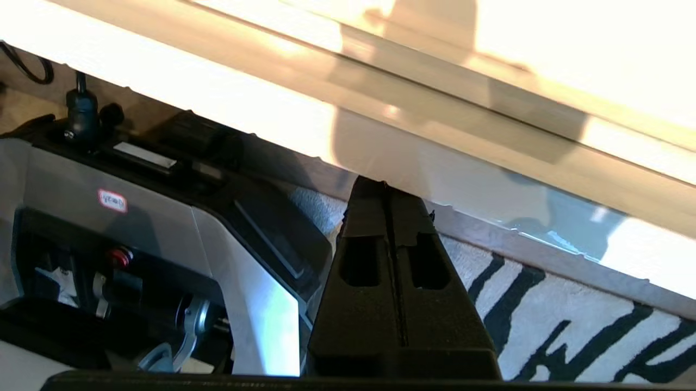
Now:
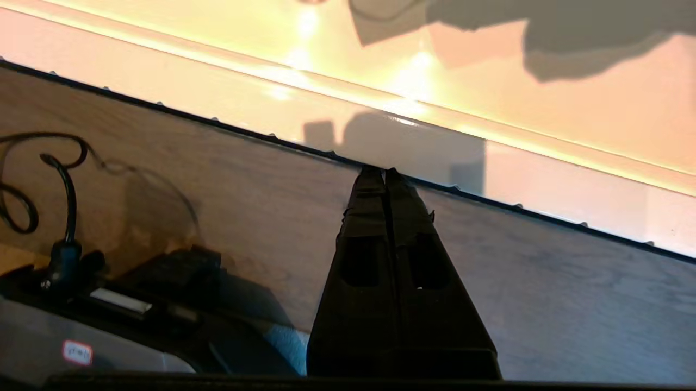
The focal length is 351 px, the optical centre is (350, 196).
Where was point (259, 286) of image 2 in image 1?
[282, 149]
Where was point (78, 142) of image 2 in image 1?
out of view
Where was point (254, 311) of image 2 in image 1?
[278, 173]
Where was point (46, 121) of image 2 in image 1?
out of view
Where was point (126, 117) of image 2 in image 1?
out of view
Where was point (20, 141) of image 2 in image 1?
out of view
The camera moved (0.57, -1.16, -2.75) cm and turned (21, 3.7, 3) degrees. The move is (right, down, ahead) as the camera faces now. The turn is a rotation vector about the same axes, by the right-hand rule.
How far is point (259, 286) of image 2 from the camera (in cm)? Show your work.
Match in image 1: (282, 149)
Lens distortion: small
With the camera's turn undone = (282, 149) rotated by (-21, -3.7, -3) degrees = (257, 284)
Disparity in x = 257 - 259 = -2 px, too small to triangulate
Depth ≈ 59.5 cm
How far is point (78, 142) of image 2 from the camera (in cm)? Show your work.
Match in image 1: out of view, so can't triangulate
Depth ≈ 59.3 cm
